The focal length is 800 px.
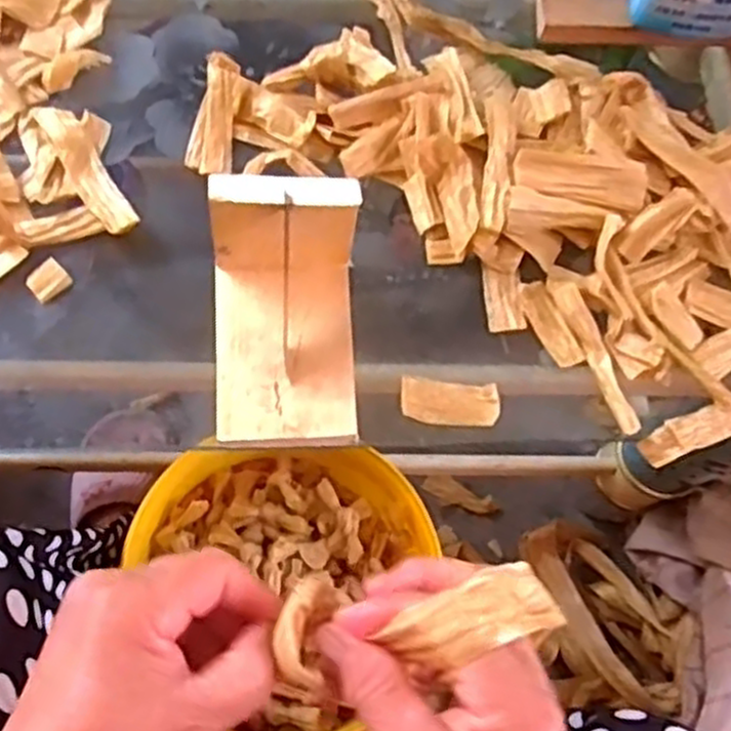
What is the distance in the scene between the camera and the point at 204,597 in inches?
10.90

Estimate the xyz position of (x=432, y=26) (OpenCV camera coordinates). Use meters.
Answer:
(0.043, -0.226, 0.549)

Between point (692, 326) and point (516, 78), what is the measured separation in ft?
0.636

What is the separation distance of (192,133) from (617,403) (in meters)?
0.302

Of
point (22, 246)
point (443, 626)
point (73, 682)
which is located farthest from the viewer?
point (22, 246)

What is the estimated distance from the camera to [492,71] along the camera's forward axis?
54.4 centimetres

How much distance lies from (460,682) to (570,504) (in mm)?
665

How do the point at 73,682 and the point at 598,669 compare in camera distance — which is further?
the point at 598,669

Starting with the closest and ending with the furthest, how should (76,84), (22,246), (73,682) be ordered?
(73,682) < (22,246) < (76,84)

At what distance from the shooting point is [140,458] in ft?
2.488

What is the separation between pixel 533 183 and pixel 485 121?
0.051 meters

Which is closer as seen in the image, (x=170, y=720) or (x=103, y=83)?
(x=170, y=720)

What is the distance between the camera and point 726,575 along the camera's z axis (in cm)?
74.4

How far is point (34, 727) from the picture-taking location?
247 millimetres

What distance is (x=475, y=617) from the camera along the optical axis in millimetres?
276

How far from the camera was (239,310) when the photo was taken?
447 mm

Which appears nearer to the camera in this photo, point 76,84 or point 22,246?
point 22,246

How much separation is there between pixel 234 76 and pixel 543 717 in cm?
40.5

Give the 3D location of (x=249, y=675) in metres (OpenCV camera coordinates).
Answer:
(-0.041, 0.108, 0.271)

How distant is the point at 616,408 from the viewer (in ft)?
1.525

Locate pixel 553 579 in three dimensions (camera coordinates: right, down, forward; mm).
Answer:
(190, 221, 842)

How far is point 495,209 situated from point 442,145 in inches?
2.01

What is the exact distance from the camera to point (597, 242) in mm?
496
